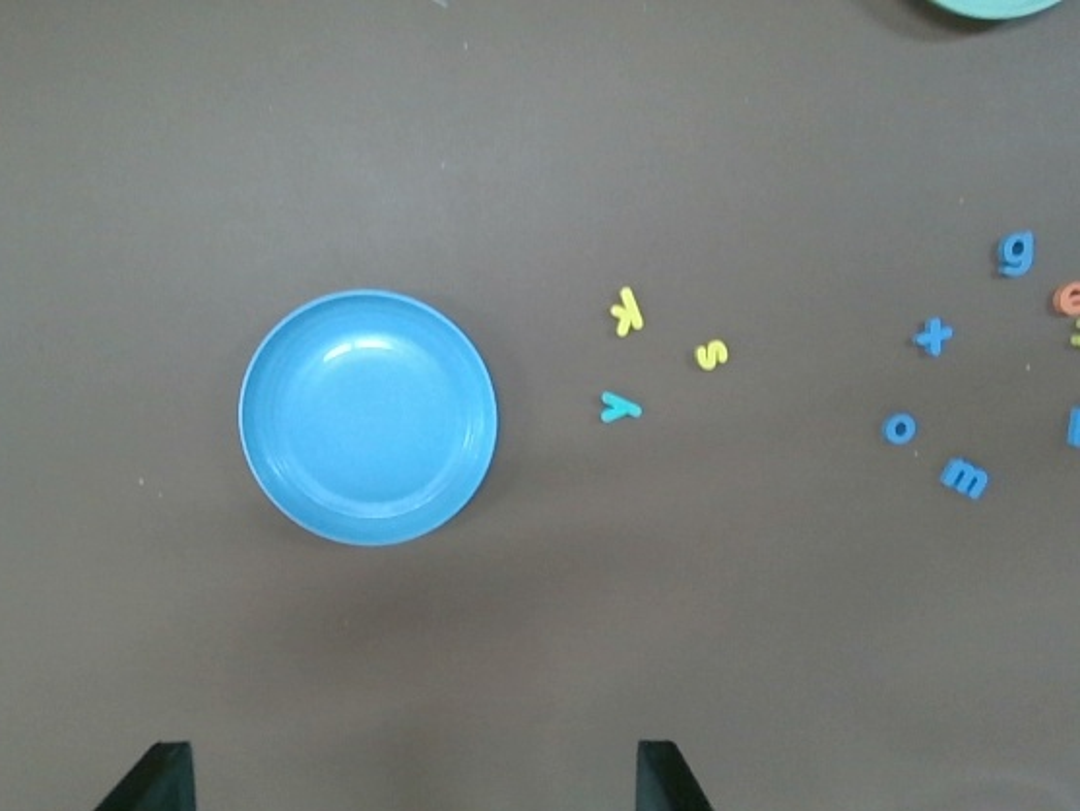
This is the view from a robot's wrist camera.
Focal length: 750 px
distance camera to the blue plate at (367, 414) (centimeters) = 59.7
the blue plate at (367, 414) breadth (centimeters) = 19.7
